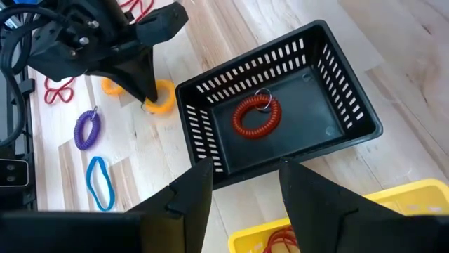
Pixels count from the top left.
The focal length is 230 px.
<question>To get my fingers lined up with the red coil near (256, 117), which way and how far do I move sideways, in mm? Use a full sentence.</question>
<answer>The horizontal offset in the image from the tool tip to the red coil near (256, 117) is 24 mm to the right.</answer>
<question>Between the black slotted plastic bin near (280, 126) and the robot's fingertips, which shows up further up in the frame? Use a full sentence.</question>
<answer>In the frame, the black slotted plastic bin near (280, 126) appears further up.</answer>
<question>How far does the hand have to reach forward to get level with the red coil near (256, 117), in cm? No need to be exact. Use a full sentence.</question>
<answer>In the gripper's forward direction, the gap from the tips to the red coil near (256, 117) measures 15 cm.</answer>
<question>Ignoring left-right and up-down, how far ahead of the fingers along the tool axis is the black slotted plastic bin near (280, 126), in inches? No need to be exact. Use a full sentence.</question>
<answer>The approach-axis offset between the TCP and the black slotted plastic bin near (280, 126) is 5 in.</answer>
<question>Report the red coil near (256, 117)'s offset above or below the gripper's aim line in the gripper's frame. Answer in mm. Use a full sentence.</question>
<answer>The gripper's vertical error to the red coil near (256, 117), expressed in its own frame, is 22 mm down.</answer>
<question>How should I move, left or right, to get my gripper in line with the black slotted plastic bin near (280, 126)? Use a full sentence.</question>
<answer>With the gripper as reference, the black slotted plastic bin near (280, 126) sits to the right.</answer>
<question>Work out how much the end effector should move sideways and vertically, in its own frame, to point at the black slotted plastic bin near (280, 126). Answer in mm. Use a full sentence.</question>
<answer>The sideways and vertical offset from the gripper's axis to the black slotted plastic bin near (280, 126) is 49 mm to the right and 29 mm down.</answer>
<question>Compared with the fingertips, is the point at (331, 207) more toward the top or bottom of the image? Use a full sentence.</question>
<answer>The point at (331, 207) is closer to the bottom edge than the fingertips.</answer>
